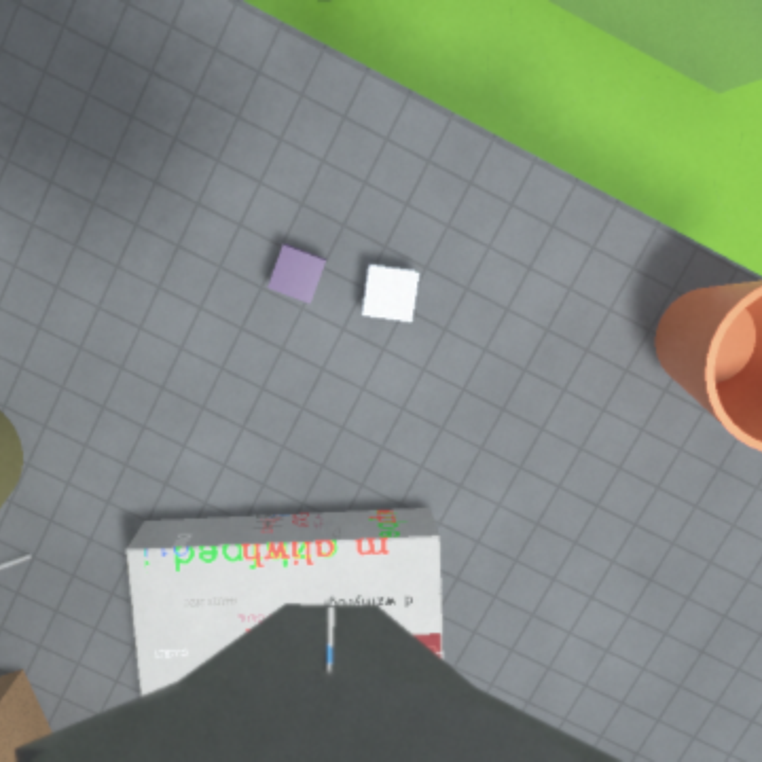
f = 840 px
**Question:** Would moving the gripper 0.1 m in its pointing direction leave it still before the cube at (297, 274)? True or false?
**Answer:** true

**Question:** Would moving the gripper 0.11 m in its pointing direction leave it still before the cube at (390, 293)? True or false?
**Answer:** true

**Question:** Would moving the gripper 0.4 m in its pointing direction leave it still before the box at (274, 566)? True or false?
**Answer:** false

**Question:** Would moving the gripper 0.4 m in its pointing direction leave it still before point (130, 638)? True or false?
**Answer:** false

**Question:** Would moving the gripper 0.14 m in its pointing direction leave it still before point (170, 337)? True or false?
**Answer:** true

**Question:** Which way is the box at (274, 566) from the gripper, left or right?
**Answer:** Left, as far as I can tell.

